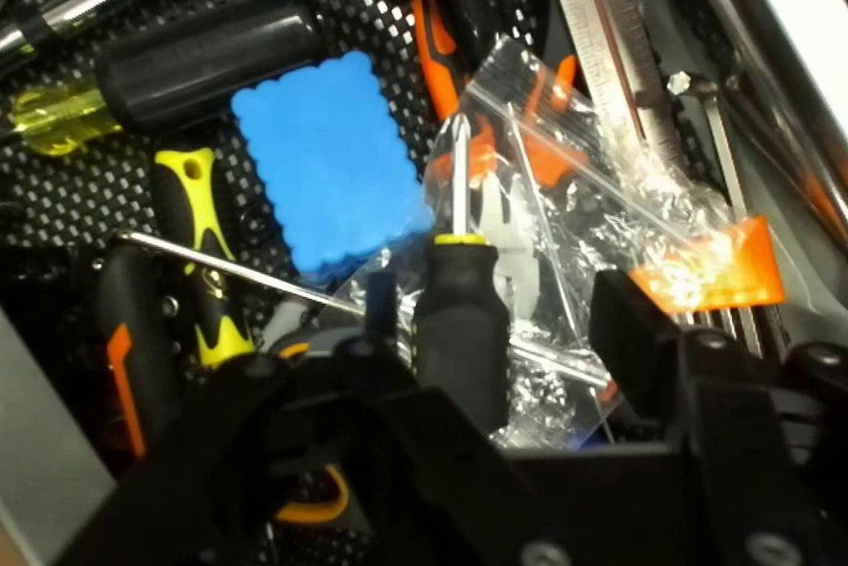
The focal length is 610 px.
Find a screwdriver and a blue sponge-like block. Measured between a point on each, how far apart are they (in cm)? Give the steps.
Screwdriver: pixel (161, 84), depth ~ 20.7 cm
Blue sponge-like block: pixel (328, 149), depth ~ 19.6 cm
Gap across the image ~ 6.3 cm
Depth gap = 20.7 - 19.6 = 1.1 cm
Distance = sqrt(gap across the image**2 + depth gap**2) = sqrt(6.3**2 + 1.1**2) = 6.4 cm
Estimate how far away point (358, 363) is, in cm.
12.3
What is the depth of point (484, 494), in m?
0.081
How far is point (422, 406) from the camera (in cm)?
10.0
